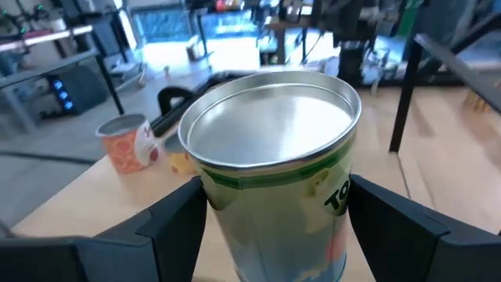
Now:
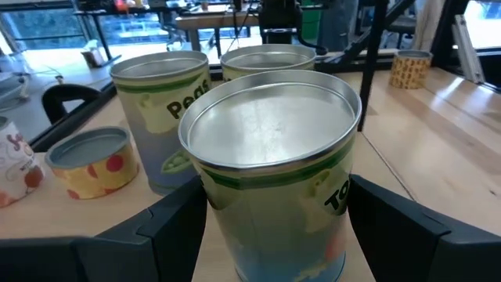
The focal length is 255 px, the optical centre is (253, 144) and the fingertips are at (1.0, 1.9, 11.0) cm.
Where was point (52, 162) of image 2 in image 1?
[165, 147]
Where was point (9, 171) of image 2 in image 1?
[143, 149]
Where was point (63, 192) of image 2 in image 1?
[169, 167]
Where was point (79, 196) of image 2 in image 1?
[178, 171]
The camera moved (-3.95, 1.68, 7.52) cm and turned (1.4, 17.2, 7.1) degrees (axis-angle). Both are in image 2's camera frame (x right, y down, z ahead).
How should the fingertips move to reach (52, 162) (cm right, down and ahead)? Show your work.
Same point in image 1: (165, 147)
Lens distortion: small, but the parallax is too slight for a reliable depth
Estimated depth: about 19.7 cm
Right of the camera: about -15.8 cm
Down from the camera: about 1.4 cm
From the fingertips = (right, down, depth) - fingertips = (-15.8, 1.4, 19.7) - (1.0, 1.9, 11.0) = (-16.8, -0.5, 8.7) cm
Between the fingers? no
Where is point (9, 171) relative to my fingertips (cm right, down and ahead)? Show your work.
Same point in image 1: (143, 149)
Lens distortion: small, but the parallax is too slight for a reliable depth
Estimated depth: about 20.0 cm
Right of the camera: about -19.4 cm
Down from the camera: about 2.1 cm
From the fingertips = (right, down, depth) - fingertips = (-19.4, 2.1, 20.0) - (1.0, 1.9, 11.0) = (-20.4, 0.2, 9.0) cm
Between the fingers? no
